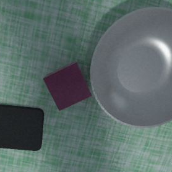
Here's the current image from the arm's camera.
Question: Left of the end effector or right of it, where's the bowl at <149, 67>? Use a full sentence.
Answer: Horizontally, the bowl at <149, 67> is offset from the gripper to the right.

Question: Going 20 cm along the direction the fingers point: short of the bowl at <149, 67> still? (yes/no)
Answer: yes

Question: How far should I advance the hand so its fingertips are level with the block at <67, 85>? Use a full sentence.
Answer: Along where the gripper points, the separation between its tips and the block at <67, 85> is 18.2 cm.

